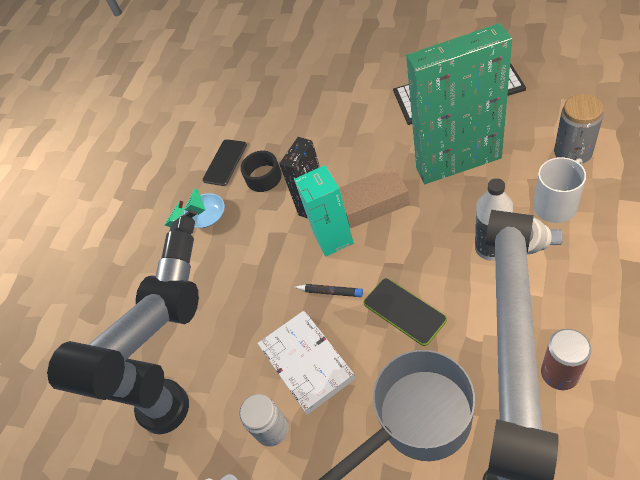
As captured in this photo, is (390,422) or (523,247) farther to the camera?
(390,422)

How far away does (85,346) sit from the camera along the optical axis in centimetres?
94.3

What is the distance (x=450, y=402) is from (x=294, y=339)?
321 mm

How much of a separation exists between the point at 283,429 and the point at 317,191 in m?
0.45

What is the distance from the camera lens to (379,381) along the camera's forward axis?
41.38 inches

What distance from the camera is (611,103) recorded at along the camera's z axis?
1.40m

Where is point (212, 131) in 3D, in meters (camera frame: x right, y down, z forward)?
(-0.289, -0.292, 1.610)

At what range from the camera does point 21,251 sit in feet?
4.92

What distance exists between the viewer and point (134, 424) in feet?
3.89

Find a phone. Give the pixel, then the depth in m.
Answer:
(224, 162), 1.526 m

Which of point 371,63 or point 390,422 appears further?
point 371,63

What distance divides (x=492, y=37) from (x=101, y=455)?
3.575ft

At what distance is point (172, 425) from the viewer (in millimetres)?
1145

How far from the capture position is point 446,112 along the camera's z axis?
120.9cm

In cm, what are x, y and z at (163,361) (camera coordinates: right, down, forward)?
(-32.7, 25.4, 125.1)

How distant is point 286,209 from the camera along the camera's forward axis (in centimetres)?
141.3

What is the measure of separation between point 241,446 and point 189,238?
15.80 inches

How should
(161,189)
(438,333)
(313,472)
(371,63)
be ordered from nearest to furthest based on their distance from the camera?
(313,472) → (438,333) → (161,189) → (371,63)
